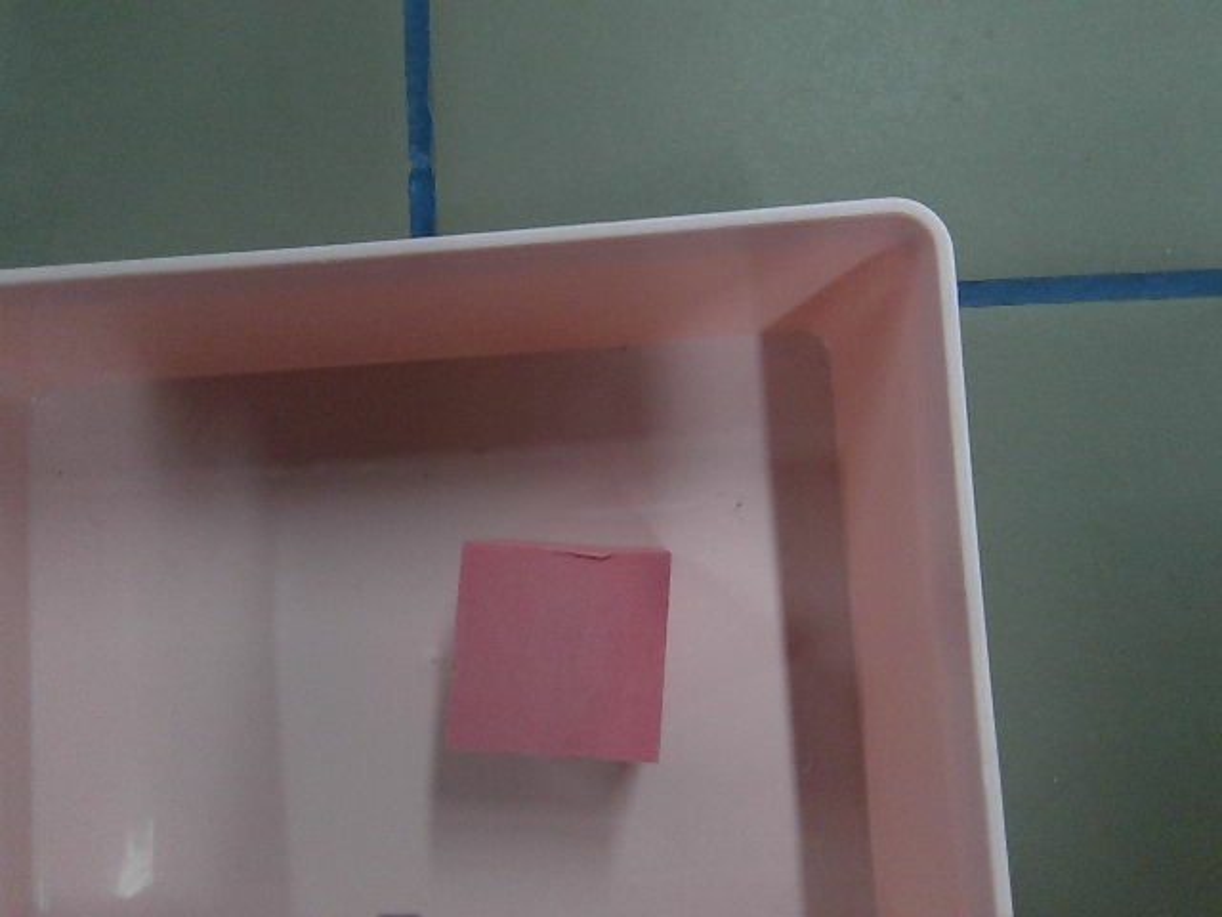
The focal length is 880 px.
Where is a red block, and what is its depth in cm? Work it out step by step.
Pixel: (562, 625)
Endpoints: (454, 644), (664, 656)
Size in the image = sqrt((664 - 454)^2 + (656 - 644)^2) = 210 px
Physical size: about 6.2 cm
Distance = focal length * physical size / size in the image = 880 * 6.2 / 210 = 26.0 cm
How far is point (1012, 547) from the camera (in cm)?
31.9
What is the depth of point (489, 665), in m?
0.261
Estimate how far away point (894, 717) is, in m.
0.279
